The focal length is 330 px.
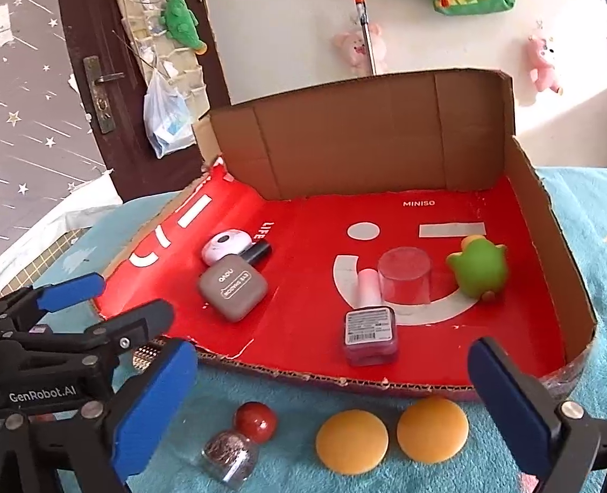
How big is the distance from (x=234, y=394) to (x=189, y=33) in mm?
1283

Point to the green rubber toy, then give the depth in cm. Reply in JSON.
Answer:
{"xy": [478, 270], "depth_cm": 20.7}

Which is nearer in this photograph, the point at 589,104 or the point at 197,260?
the point at 197,260

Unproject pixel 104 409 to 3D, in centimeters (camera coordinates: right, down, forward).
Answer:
(-5.4, 4.3, 6.8)

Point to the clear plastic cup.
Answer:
(404, 276)

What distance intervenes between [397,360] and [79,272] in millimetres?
488

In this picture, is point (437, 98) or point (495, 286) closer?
point (495, 286)

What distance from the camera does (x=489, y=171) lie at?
0.31 meters

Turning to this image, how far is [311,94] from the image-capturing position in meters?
0.34

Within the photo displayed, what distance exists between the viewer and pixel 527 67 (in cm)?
95.7

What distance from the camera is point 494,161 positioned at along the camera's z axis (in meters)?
0.31

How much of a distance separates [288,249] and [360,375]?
6.53 inches

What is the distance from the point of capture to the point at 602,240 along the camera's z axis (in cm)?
21.9

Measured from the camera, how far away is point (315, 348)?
22.5 cm

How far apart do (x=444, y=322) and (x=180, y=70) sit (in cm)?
128.5

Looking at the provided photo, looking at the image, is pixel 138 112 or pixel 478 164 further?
pixel 138 112

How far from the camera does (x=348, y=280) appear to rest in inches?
10.74

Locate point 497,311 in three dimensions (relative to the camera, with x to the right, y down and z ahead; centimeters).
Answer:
(13.6, 4.7, 20.0)

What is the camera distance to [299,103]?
0.35 m

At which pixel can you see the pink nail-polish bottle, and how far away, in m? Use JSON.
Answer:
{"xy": [369, 330], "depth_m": 0.201}
